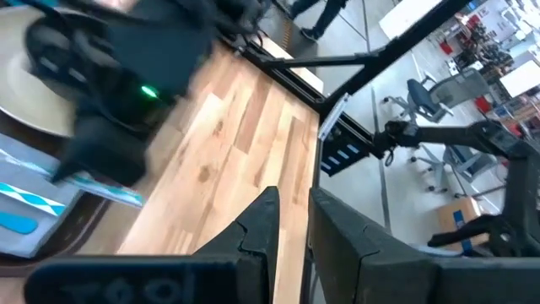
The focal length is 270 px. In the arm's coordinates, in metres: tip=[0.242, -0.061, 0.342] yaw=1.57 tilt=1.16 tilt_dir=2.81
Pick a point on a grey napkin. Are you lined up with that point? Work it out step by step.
Grey napkin: at (21, 245)
Spot straight below the gripper: below the picture
Offset right in the picture ≈ -0.115 m
Offset up in the picture ≈ 0.061 m
Picture right, in the arm's axes = (cos(yaw), sin(yaw)) = (cos(1.57), sin(1.57)) = (0.001, 1.000)
Picture up, in the arm's axes = (-sin(yaw), cos(yaw)) = (-1.000, 0.001)
Move = offset right * picture right + offset up * picture up = -0.115 * (0.001, 1.000) + 0.061 * (-1.000, 0.001) = (-0.061, -0.115) m
Goal = tip + move = (0.242, -0.061) + (-0.061, -0.115) = (0.181, -0.176) m
Distance to move = sqrt((-0.061)^2 + (-0.115)^2) = 0.130 m
Lined up (within 0.02 m)? 0.130 >= 0.02, so no
